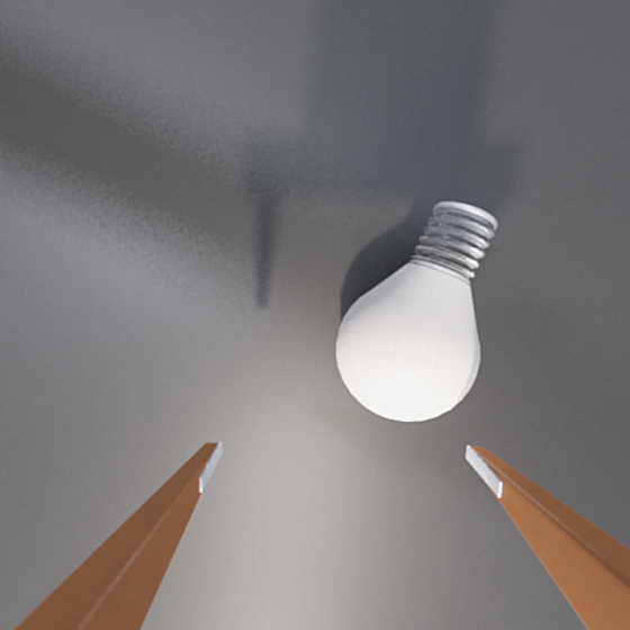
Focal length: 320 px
Which is farther out, the bulb at <420, 323> or the spot at <169, 273>? Answer: spot at <169, 273>
Is the spot at <322, 331> more than 100 millimetres from where the picture was taken? Answer: yes
Find the real distance, not the image one, between the bulb at <420, 323> and the spot at <399, 361>. Report lengths in mm. Leave out the unit. Answer: 15
what is distance of the spot at <430, 19> to the camera
Report lengths in mm. Leave out the unit. Answer: 147
